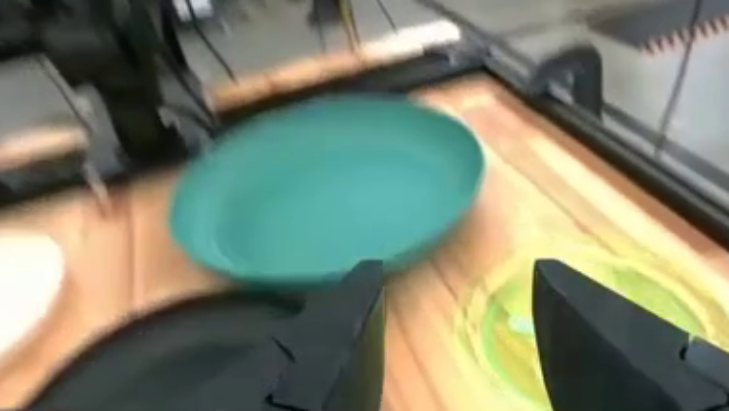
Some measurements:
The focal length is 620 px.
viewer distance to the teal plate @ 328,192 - 21.2 in
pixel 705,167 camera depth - 71.7 in
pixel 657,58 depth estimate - 96.3 in
